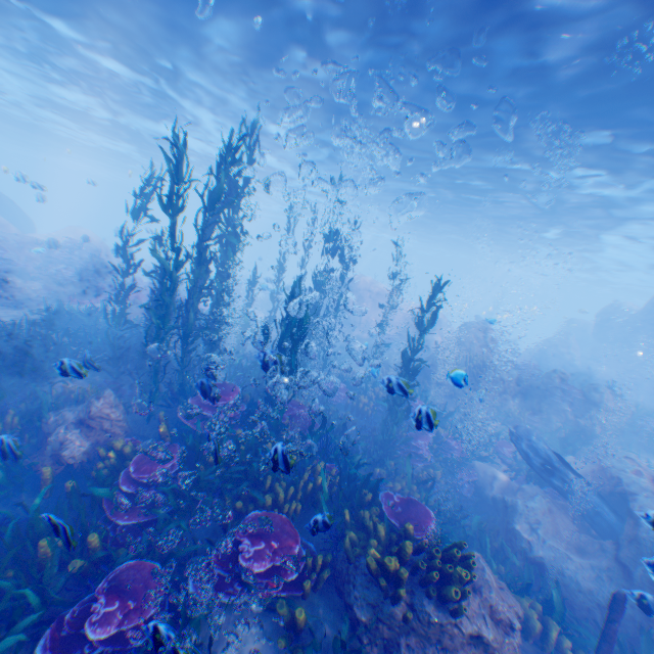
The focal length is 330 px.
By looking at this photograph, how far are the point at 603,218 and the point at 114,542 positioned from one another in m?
28.5

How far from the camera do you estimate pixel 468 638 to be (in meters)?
4.93

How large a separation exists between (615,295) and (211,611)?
79073mm

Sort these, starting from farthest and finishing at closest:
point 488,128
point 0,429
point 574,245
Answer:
point 574,245
point 488,128
point 0,429

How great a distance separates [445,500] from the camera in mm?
10641

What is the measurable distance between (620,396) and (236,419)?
17.1 m

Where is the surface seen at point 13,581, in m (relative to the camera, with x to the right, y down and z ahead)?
(-4.52, 3.68, 4.72)

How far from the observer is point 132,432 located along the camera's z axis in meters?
8.44

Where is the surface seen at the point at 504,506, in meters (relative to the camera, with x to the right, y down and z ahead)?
(5.21, 5.27, 9.62)

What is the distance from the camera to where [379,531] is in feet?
18.8

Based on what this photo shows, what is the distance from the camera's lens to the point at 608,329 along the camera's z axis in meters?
27.7

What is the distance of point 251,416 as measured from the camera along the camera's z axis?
8.98m

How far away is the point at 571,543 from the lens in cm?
851

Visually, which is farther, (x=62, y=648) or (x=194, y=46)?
(x=194, y=46)

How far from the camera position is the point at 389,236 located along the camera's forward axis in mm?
53719

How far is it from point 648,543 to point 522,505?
2.46m

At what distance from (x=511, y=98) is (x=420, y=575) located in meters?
14.3

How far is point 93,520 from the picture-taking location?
5742 millimetres

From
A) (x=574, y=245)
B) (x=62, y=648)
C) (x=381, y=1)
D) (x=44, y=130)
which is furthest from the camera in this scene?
(x=44, y=130)

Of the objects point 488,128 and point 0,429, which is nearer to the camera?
point 0,429

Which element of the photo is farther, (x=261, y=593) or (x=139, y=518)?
(x=139, y=518)

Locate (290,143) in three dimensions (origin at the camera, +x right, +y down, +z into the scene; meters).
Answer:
(-2.35, -11.86, 21.14)

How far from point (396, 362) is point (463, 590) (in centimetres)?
1352
